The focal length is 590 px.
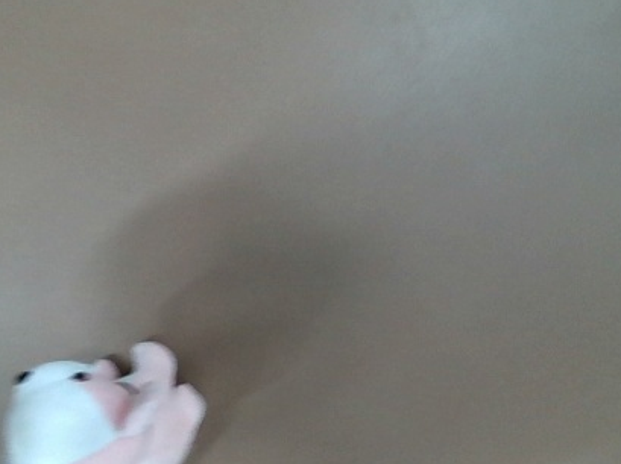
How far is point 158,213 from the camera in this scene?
53.3 centimetres

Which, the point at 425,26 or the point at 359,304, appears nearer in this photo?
the point at 425,26

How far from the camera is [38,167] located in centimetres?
53.3

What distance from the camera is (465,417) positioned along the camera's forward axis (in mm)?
546

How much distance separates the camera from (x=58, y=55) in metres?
0.52

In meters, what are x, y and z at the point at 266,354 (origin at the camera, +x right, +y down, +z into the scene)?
(-0.042, 0.116, 0.547)

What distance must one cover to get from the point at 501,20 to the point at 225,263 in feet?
1.00

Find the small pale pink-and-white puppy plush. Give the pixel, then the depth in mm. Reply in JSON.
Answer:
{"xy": [100, 432], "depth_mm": 370}

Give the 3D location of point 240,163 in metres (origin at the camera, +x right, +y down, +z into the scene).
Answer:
(-0.062, -0.060, 0.522)

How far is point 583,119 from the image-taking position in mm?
502

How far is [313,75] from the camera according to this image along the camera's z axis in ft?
1.67

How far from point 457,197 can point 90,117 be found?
0.33 metres

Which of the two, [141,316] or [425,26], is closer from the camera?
[425,26]

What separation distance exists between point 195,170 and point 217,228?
0.182 feet

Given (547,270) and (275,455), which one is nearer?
(547,270)

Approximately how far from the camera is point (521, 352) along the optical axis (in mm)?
534

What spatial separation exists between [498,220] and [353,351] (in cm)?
17.1

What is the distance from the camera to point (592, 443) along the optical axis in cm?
54.3
